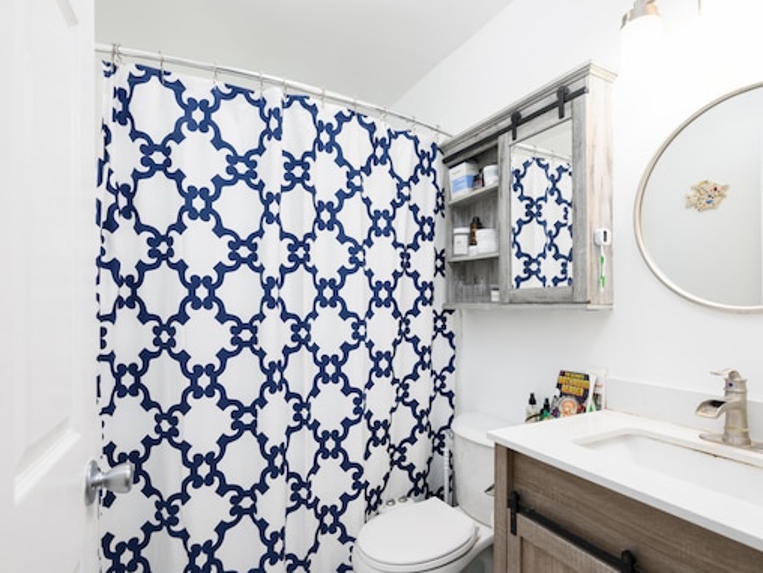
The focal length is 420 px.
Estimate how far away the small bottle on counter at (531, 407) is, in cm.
163.7
